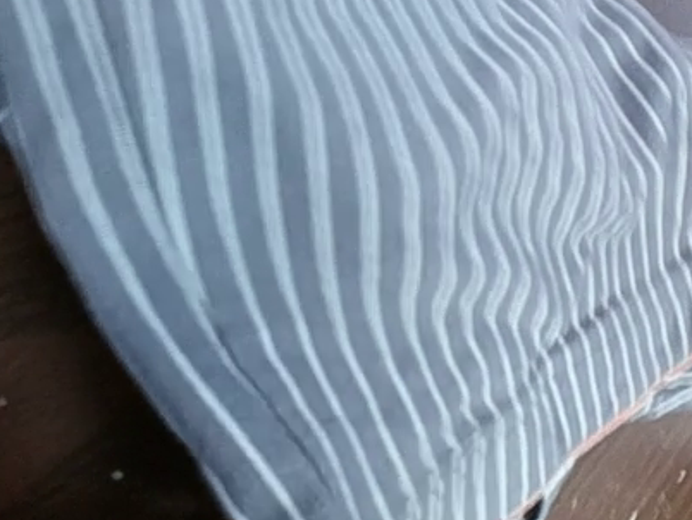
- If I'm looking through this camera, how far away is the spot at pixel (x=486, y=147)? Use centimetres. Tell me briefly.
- From the viewpoint of this photo, the spot at pixel (x=486, y=147) is 11.6 cm away.
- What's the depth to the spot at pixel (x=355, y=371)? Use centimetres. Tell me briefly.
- Looking through the camera, the spot at pixel (x=355, y=371) is about 9.3 cm away.
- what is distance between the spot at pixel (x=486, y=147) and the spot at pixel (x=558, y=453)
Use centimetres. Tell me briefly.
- The distance from the spot at pixel (x=486, y=147) to the spot at pixel (x=558, y=453) is 7.1 cm.
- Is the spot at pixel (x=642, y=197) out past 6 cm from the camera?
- Yes.
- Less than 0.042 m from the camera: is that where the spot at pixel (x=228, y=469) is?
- No.
